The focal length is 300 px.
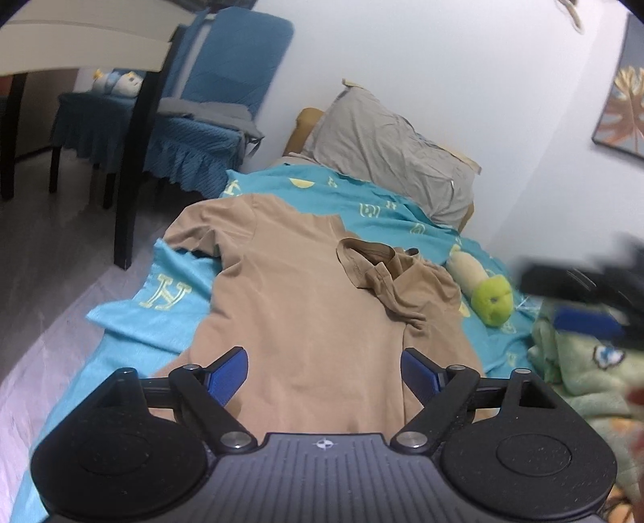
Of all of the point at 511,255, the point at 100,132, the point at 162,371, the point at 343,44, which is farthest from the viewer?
the point at 511,255

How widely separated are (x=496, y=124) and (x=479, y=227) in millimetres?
529

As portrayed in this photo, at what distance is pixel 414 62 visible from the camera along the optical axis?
99.2 centimetres

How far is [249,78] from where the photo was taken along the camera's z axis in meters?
1.030

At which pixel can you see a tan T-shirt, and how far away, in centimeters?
(305, 305), 30.6 centimeters

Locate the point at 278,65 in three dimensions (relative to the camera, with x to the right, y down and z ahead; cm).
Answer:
(-20.0, -91.4, 103.5)

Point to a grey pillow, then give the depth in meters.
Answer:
(386, 157), 1.004 meters

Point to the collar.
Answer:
[374, 262]

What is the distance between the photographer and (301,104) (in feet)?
3.670

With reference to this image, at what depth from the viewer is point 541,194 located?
1.110m

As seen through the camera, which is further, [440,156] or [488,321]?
[440,156]

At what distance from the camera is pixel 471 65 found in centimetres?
96.3

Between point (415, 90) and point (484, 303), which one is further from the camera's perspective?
point (415, 90)

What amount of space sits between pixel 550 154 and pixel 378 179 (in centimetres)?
96.3

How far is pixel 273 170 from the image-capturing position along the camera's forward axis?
0.689m

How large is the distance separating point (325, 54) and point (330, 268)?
1.110 meters

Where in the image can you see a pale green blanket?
(583, 369)

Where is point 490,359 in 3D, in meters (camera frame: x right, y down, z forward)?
(0.270, 0.131, 0.425)

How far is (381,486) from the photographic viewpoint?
0.149 feet

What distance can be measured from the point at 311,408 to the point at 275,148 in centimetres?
121.9

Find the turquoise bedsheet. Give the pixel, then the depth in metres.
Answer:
(160, 297), 0.267 metres

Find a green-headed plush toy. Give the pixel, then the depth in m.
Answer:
(488, 290), 0.565 m

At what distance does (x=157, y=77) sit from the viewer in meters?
0.479
